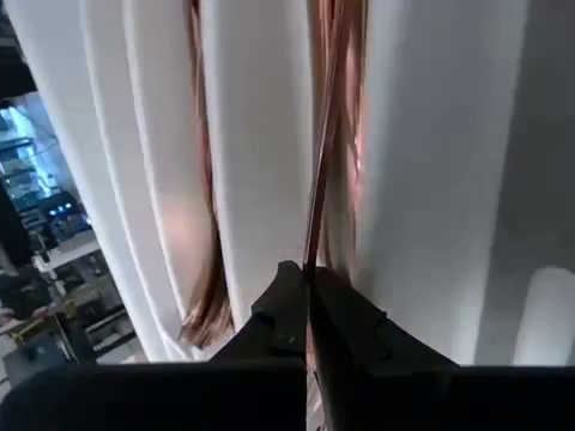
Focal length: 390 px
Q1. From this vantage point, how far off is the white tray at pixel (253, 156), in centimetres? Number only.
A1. 13.0

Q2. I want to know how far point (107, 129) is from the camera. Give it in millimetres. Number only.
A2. 203

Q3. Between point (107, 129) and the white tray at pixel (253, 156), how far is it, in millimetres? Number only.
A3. 115

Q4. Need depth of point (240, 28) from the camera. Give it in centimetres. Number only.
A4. 11.5

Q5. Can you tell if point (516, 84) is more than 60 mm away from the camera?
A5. Yes

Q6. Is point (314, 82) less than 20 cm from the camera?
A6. Yes

